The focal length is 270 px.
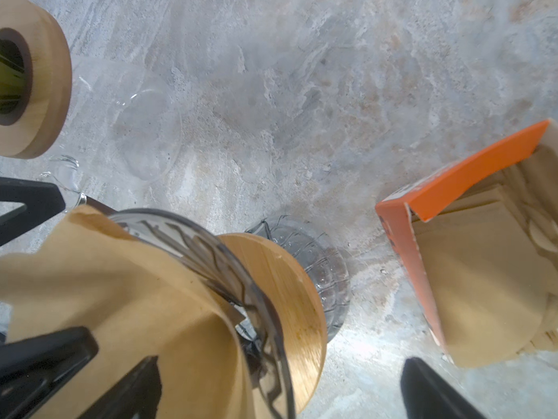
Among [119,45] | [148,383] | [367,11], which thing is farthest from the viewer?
[119,45]

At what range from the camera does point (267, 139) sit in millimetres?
254

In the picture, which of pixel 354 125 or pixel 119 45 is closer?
pixel 354 125

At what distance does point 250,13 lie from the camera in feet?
0.85

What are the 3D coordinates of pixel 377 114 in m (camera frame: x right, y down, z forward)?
(0.079, -0.071, 0.219)

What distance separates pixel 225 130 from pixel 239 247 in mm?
161

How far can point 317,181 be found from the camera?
0.778 feet

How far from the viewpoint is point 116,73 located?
321 millimetres

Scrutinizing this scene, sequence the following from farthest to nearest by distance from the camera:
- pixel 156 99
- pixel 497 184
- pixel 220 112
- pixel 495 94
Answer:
pixel 156 99, pixel 220 112, pixel 495 94, pixel 497 184

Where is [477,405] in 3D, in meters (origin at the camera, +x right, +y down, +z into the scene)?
(0.148, 0.136, 0.193)

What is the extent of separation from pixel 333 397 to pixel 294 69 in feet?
0.90

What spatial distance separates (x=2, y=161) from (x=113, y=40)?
26.8cm

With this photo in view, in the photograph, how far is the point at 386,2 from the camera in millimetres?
216

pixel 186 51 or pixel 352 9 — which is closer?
pixel 352 9

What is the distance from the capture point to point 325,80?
0.23m

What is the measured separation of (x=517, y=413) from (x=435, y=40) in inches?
10.21

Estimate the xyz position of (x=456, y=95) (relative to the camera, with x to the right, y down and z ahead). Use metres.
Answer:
(0.130, -0.078, 0.199)

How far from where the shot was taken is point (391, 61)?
21.5 centimetres

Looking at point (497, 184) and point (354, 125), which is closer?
point (497, 184)

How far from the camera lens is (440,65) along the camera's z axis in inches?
7.97

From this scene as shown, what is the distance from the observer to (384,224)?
0.19 m

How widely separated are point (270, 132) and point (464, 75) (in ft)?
0.51

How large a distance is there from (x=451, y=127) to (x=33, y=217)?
26.7cm
